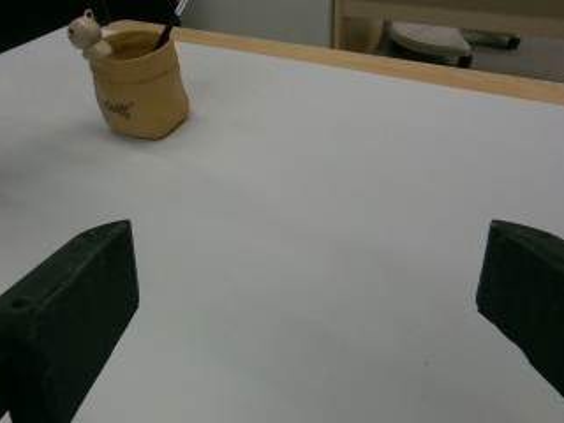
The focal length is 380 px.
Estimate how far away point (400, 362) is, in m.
0.19
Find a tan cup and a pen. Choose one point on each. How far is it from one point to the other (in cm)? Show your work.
Tan cup: pixel (141, 97), depth ≈ 33.0 cm
Pen: pixel (163, 39), depth ≈ 33.7 cm
Offset across the image ≈ 5.6 cm
Depth offset = 33.7 - 33.0 = 0.7 cm
Distance = sqrt(offset across the image^2 + depth offset^2) = sqrt(5.6^2 + 0.7^2) = 5.6 cm
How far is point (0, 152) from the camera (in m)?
0.36
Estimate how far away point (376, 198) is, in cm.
28.2
